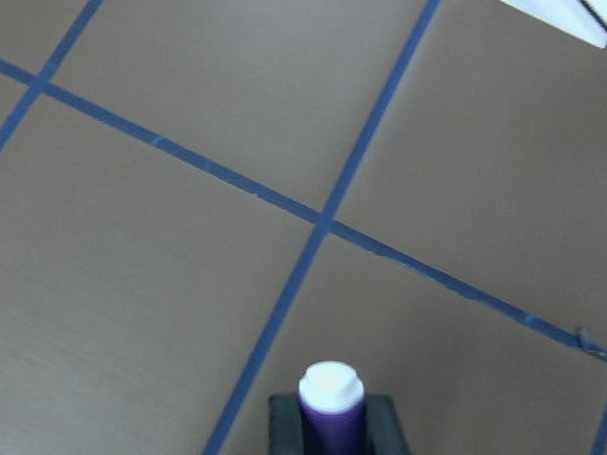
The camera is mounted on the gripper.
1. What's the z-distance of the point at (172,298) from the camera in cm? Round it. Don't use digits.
forty-four centimetres
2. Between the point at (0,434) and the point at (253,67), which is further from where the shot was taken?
the point at (253,67)
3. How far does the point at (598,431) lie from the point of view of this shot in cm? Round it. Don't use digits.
forty-five centimetres
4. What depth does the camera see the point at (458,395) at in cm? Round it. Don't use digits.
forty-five centimetres
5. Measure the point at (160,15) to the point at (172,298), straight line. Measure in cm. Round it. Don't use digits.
twenty-two centimetres
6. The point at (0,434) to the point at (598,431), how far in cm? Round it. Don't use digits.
forty-one centimetres
